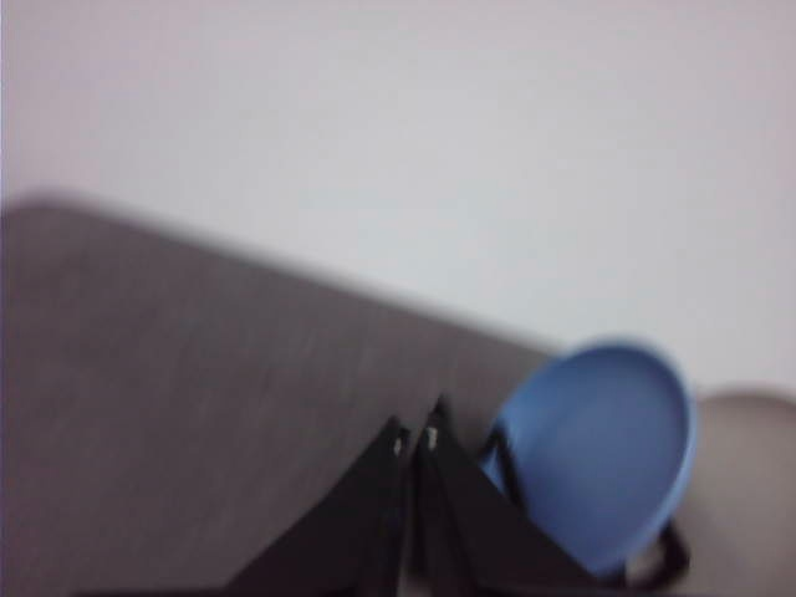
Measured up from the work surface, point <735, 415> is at 0.156 meters.
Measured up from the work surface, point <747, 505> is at 0.114 meters.
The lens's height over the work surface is 0.322 meters.
